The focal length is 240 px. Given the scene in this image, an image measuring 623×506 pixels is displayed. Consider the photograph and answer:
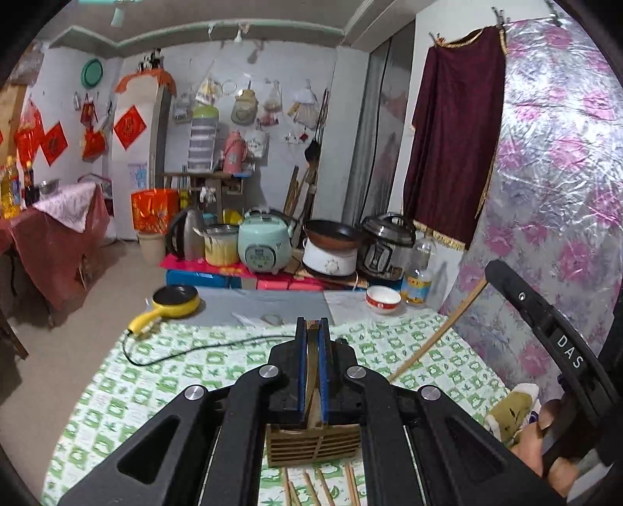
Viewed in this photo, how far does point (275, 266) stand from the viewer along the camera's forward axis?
0.902 m

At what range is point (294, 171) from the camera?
226.6 centimetres

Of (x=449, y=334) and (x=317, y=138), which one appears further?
(x=317, y=138)

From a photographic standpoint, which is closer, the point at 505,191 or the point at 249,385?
the point at 249,385

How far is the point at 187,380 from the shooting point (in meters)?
0.392

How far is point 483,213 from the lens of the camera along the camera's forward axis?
23.84 inches

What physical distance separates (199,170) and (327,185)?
118.9cm

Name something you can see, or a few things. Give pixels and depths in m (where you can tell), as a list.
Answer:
- wooden chopstick [310, 393]
- bottle [419, 273]: 0.789 m
- red-and-white bowl [382, 300]: 0.751 m
- black cable [218, 345]
- slatted wooden utensil holder [312, 448]: 0.255 m
- yellow pan [175, 298]: 0.616 m

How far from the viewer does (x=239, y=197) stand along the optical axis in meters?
2.086

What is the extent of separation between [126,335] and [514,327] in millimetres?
1031

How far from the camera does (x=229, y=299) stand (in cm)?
75.1

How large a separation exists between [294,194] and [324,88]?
45.40 inches

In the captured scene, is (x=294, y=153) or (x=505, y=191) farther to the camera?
(x=294, y=153)

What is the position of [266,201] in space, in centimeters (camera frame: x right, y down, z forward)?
(-48.1, -65.5, 237.5)

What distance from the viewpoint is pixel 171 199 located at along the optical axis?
161.7cm

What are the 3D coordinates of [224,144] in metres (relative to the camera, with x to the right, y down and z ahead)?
(-0.803, -1.098, 1.873)

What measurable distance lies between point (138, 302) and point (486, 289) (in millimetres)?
1786

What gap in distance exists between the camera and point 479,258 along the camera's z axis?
2.065 ft
